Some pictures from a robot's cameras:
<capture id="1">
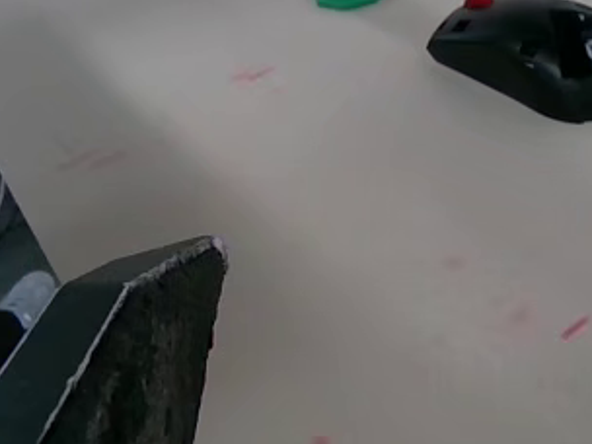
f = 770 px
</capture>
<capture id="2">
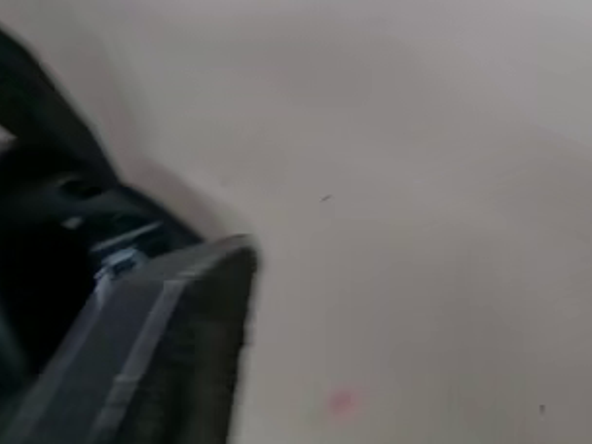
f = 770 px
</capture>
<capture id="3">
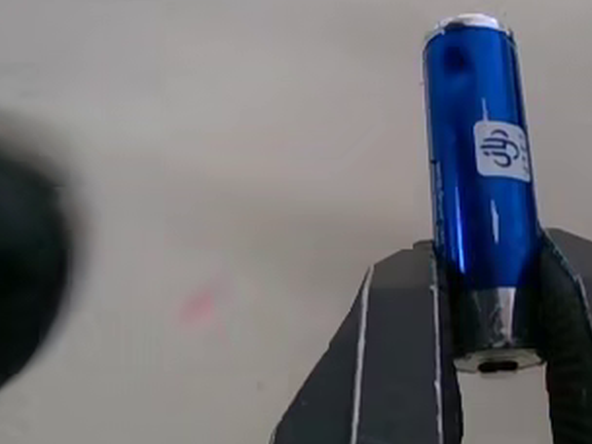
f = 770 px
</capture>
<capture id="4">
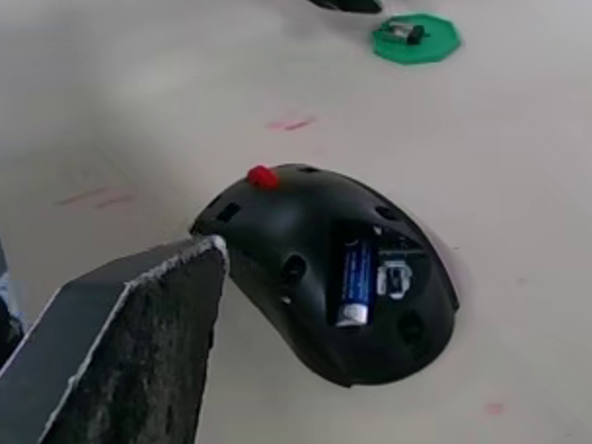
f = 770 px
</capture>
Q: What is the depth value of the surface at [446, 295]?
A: About 25.6 cm.
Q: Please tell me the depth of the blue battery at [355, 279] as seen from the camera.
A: The camera is 24.9 cm from the blue battery at [355, 279].
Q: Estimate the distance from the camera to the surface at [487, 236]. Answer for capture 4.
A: Somewhere near 28.9 cm.
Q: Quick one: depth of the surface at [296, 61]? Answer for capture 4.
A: 39.7 cm from the camera.
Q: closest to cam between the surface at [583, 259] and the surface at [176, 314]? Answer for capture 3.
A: The surface at [583, 259], I think.
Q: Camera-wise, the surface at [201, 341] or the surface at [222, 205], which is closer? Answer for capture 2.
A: I'd say the surface at [201, 341].
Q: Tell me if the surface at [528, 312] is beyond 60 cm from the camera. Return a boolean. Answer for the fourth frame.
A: false
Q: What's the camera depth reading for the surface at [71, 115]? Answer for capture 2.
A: That's 20.1 cm.
